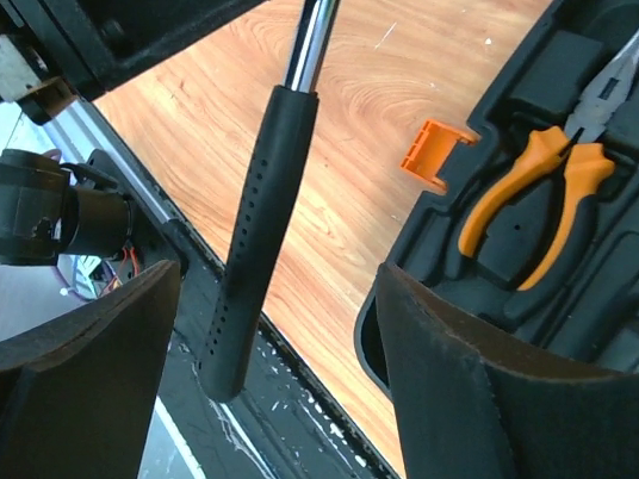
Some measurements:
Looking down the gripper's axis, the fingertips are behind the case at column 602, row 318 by 0.8 inches.
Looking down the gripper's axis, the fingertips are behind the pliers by 3.5 inches.
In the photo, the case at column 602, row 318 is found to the right of the gripper.
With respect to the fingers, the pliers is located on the right.
